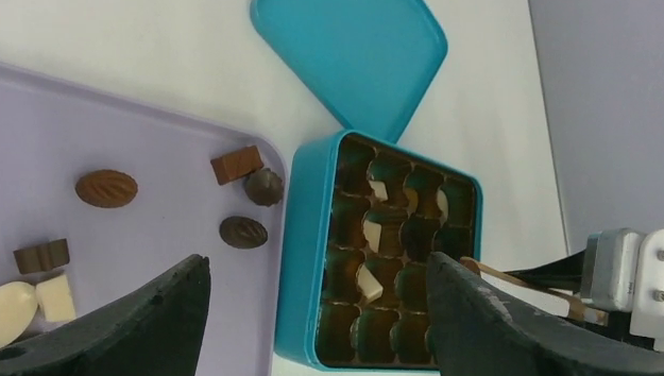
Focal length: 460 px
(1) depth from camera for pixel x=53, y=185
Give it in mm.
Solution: 278 mm
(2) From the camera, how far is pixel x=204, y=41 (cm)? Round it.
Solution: 35 cm
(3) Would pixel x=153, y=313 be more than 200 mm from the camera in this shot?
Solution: no
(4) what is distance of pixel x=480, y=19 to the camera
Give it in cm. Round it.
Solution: 59 cm
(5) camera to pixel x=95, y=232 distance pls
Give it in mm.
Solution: 288 mm
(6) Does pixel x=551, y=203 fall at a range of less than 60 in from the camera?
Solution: yes
